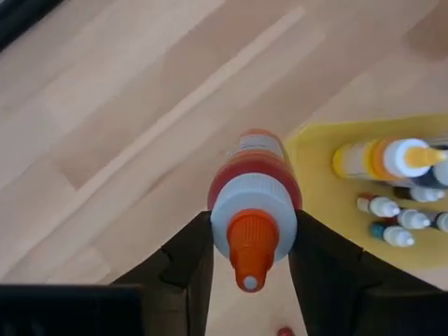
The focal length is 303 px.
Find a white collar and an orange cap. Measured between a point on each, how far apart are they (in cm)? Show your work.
White collar: at (253, 198), depth ~ 9.7 cm
Orange cap: at (249, 251), depth ~ 8.4 cm
Gap in the image plane ~ 1.4 cm
Depth gap = 9.7 - 8.4 = 1.3 cm
Total distance = sqrt(gap in the image plane**2 + depth gap**2) = sqrt(1.4**2 + 1.3**2) = 1.9 cm
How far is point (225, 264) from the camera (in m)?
0.30
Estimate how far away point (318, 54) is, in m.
0.31
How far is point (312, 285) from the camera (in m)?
0.07
